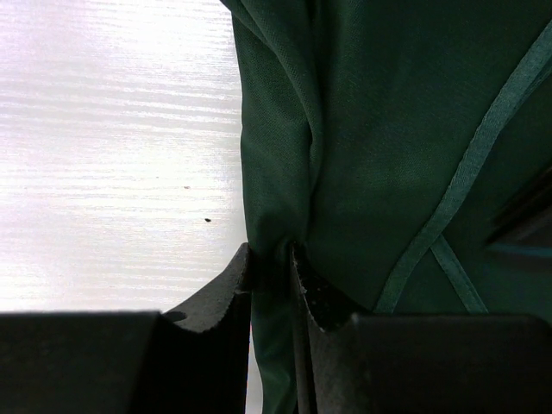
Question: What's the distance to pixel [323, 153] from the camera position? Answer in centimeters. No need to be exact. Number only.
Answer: 14

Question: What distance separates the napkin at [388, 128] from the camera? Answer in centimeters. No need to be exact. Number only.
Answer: 14

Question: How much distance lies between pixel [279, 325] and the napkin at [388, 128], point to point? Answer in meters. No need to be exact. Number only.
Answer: 0.10

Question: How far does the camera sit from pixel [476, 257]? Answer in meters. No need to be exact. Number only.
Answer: 0.15

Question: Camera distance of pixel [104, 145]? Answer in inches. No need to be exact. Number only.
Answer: 6

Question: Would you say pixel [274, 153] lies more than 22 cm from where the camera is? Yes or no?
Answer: No.

